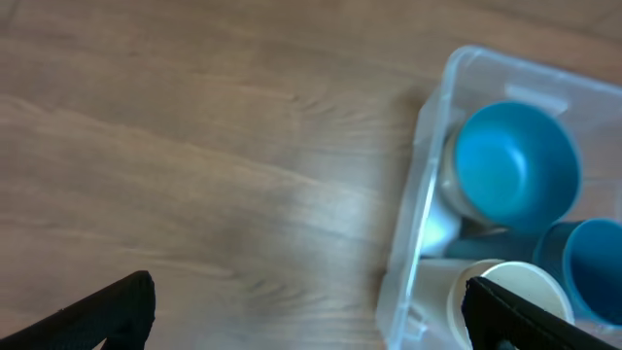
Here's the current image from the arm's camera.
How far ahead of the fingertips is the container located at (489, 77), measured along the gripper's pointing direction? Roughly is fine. 14 in more.
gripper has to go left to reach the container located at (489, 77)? no
